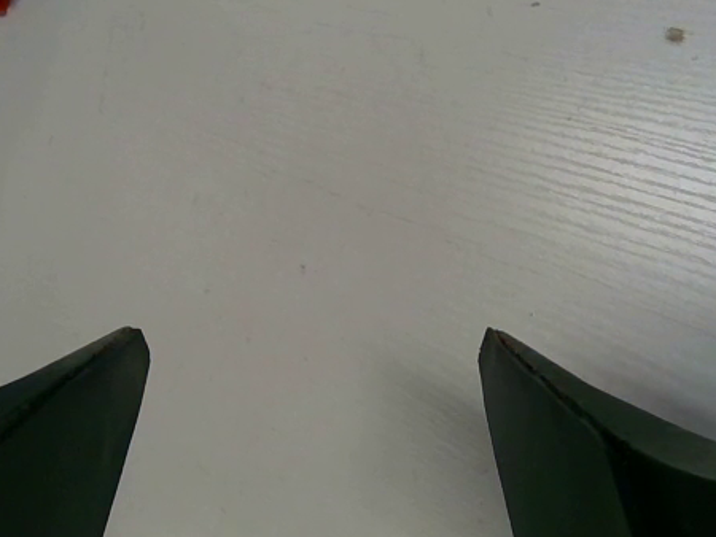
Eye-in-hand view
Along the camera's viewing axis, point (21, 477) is 0.09 meters out.
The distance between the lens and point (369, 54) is 0.30 meters.
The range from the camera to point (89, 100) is 0.42 meters.
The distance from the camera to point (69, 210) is 0.43 meters.
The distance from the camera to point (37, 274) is 0.46 meters.
